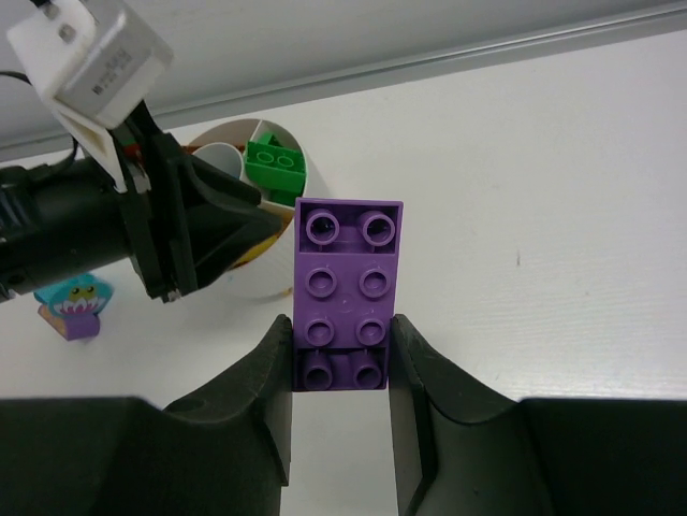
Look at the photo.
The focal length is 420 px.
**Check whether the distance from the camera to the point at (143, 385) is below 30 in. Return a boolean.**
True

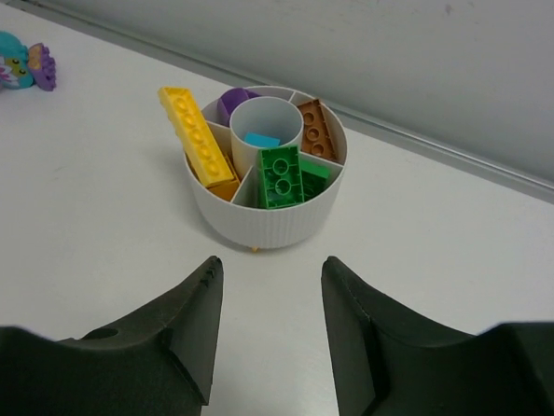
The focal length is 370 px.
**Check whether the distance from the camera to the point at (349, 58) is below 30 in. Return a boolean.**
True

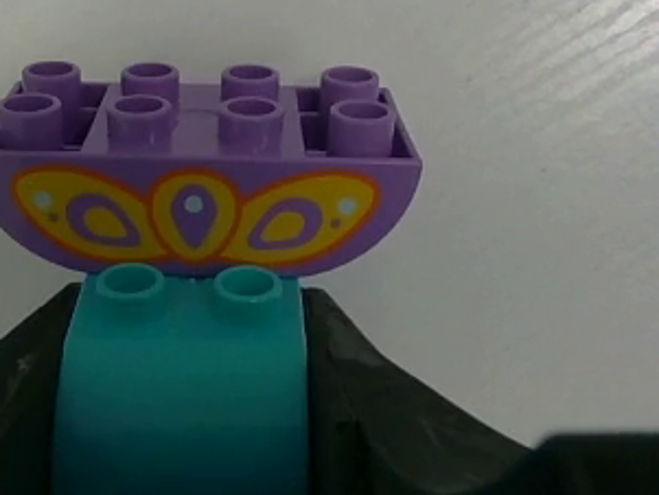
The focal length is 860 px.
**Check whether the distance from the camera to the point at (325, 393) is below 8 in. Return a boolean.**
True

